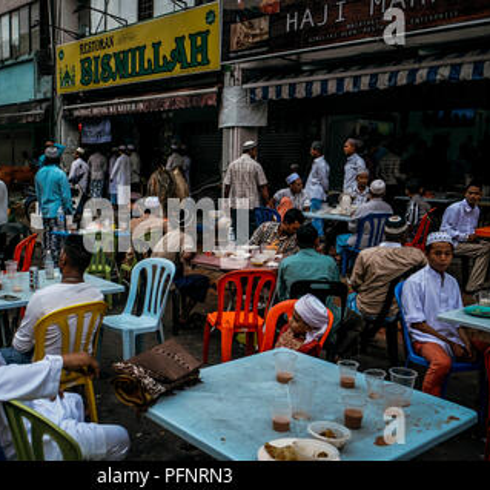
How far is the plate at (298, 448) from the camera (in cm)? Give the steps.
Edges: (257, 451), (339, 451)
Physical size: about 30.9 cm
Size in pixels = 339 - 257 = 82 px
Focal length: about 530 px
Distance from the camera = focal length * physical size / size in pixels = 530 * 30.9 / 82 = 199.7 cm
